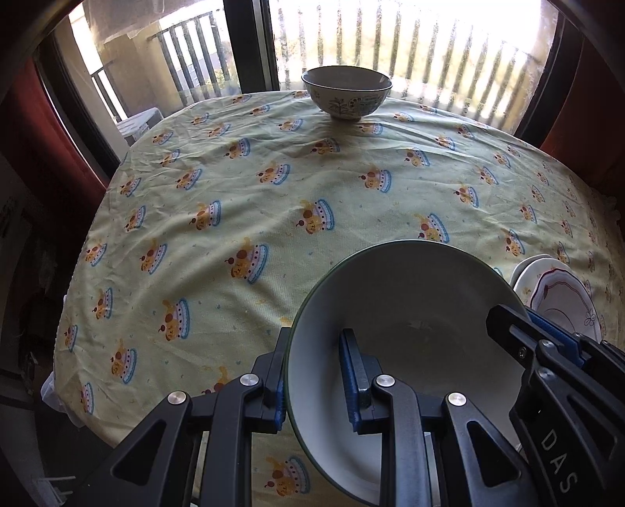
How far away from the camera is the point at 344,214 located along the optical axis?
22.7 cm

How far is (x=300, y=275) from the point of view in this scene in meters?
0.203

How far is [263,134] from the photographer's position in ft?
0.954

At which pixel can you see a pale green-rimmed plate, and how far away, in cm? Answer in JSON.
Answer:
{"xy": [410, 332], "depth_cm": 12.3}

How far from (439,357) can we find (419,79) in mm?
2152

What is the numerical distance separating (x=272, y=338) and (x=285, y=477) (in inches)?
4.58

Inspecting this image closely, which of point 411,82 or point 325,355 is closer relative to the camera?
point 325,355

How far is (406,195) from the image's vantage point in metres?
0.239

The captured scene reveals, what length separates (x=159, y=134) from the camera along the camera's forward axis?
12.22 inches

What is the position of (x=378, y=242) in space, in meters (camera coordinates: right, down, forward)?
(0.059, -0.028, 0.214)

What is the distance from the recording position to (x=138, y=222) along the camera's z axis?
23.8cm

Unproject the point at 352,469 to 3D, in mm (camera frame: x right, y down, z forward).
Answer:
(16, 82, 74)

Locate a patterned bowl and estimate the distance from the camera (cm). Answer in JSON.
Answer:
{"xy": [347, 92], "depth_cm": 22.6}

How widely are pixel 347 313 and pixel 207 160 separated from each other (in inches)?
11.23

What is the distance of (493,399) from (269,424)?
11.4 cm

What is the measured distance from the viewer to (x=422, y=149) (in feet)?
0.899

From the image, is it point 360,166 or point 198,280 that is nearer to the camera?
point 198,280

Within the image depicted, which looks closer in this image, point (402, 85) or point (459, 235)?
point (459, 235)

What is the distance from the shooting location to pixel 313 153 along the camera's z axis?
26.9 centimetres
